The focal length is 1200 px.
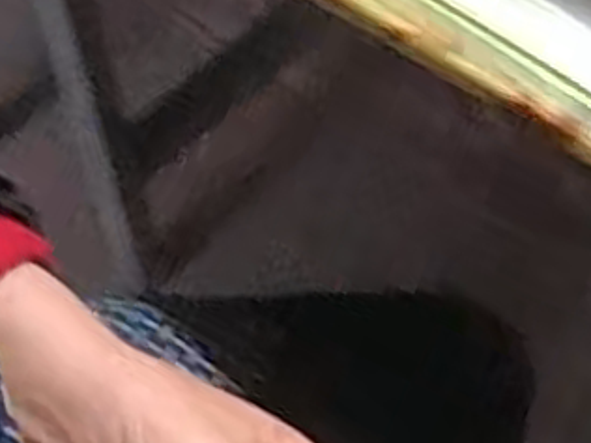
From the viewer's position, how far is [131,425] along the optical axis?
0.374 m

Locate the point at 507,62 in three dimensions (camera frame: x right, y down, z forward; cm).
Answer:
(7.6, -5.7, 42.6)

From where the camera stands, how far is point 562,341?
121.5 centimetres

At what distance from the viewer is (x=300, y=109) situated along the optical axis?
4.230 feet

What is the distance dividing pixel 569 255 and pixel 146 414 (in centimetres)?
87.3

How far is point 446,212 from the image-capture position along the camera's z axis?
4.107 feet

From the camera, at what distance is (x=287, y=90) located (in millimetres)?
1286

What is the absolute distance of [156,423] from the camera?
375mm

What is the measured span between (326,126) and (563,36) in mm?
854

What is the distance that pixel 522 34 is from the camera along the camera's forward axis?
17.15 inches

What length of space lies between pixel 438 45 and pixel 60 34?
62.5 centimetres

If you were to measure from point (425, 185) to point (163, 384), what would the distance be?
884 mm

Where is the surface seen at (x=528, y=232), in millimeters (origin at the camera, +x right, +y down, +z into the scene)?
(233, 11, 1202)

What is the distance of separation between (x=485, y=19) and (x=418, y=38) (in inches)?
1.06

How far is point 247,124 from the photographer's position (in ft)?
4.360

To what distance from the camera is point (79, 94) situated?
101.7cm

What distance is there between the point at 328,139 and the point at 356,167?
0.043 meters

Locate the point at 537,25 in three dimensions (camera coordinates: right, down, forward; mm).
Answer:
(89, -72, 438)
